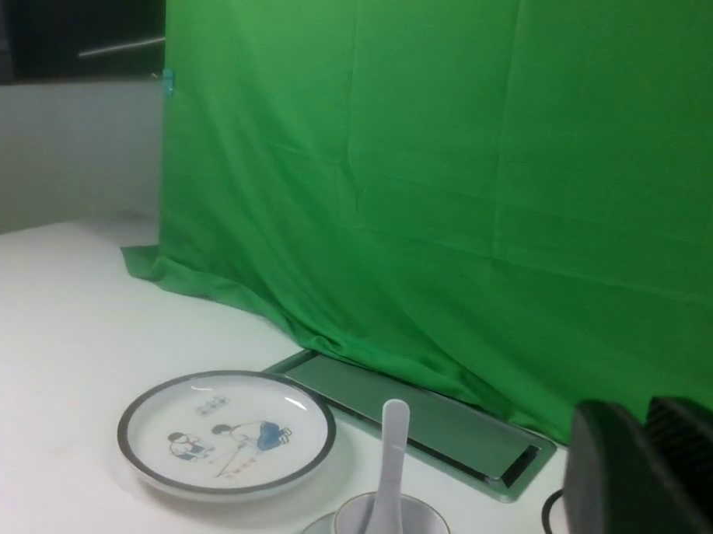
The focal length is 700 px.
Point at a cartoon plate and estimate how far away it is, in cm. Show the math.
Location: (225, 434)
Edge pixels: (117, 436), (333, 436)
Size in the image = 333 − 117 = 216 px
True size ≈ 18.5 cm
Depth = focal length × true size ÷ size in the image = 700 × 18.5 ÷ 216 = 60.0 cm
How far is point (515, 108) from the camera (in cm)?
66.9
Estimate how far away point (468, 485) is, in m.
0.634
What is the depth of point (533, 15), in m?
0.641
